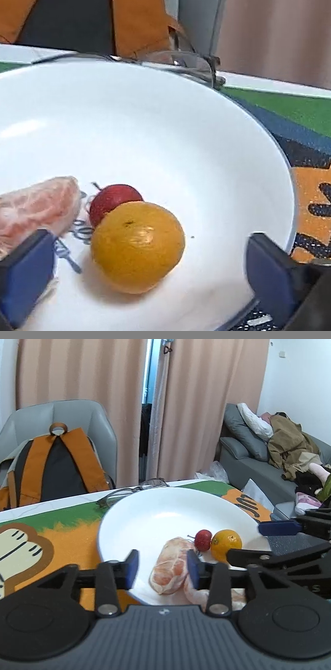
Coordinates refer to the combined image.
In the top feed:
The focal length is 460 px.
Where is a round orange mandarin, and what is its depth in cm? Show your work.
Pixel: (138, 247)
Opposite edges: (101, 280), (170, 211)
Size in the image = √((170 − 101)² + (280 − 211)²) = 98 px
Real size ≈ 4.0 cm
Depth = focal length × real size / size in the image = 460 × 4.0 / 98 = 18.8 cm
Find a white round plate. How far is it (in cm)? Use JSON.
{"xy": [185, 117], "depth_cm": 26.2}
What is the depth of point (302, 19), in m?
1.383
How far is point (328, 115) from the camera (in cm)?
32.0
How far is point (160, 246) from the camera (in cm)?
17.2
